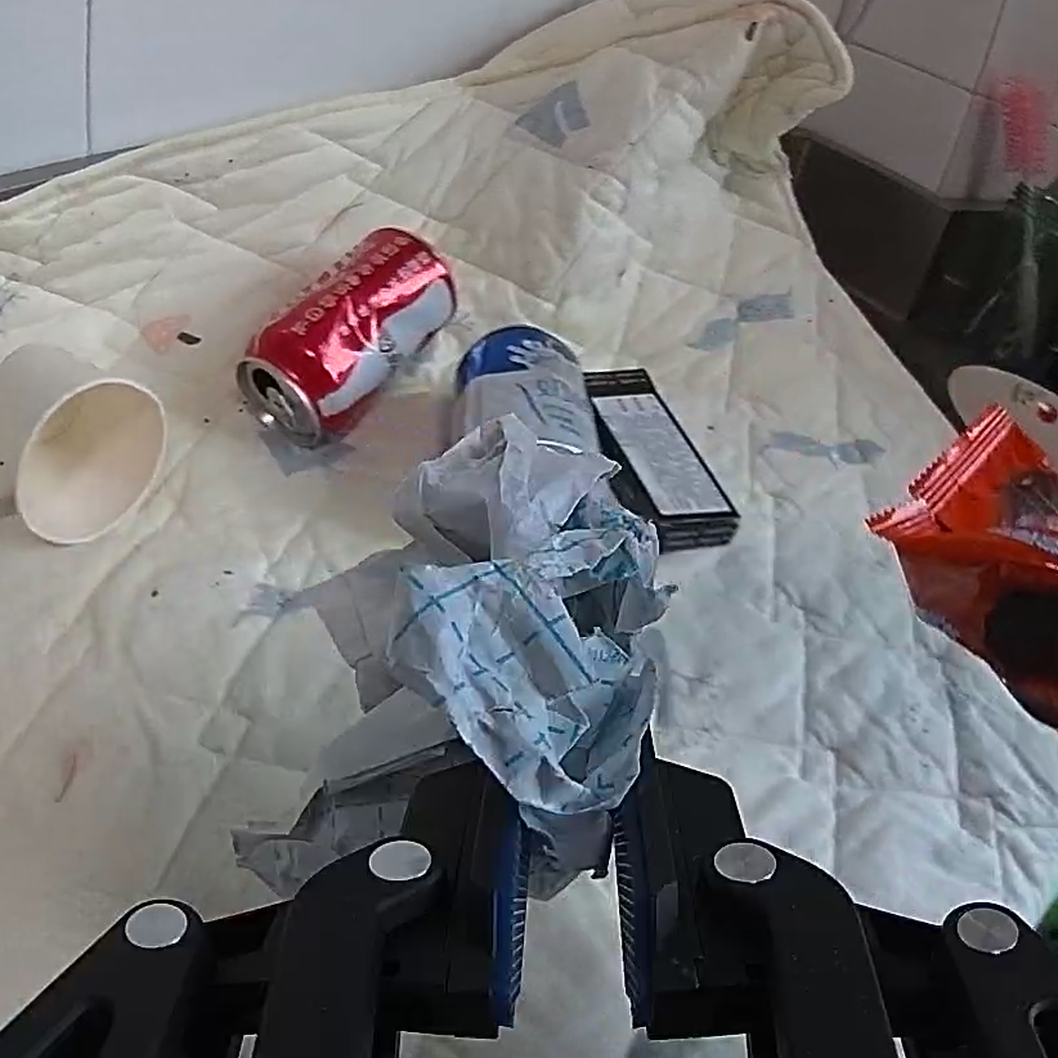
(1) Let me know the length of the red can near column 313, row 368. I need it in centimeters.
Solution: Approximately 12.0 cm.
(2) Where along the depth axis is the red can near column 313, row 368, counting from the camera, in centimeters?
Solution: The red can near column 313, row 368 sits about 33.5 cm away.
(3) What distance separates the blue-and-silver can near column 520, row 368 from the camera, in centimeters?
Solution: 34.9 cm.
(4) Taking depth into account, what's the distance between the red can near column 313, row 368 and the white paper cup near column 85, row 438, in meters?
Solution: Roughly 0.118 m.
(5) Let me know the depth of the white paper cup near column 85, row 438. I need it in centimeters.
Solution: The camera is 32.0 cm from the white paper cup near column 85, row 438.
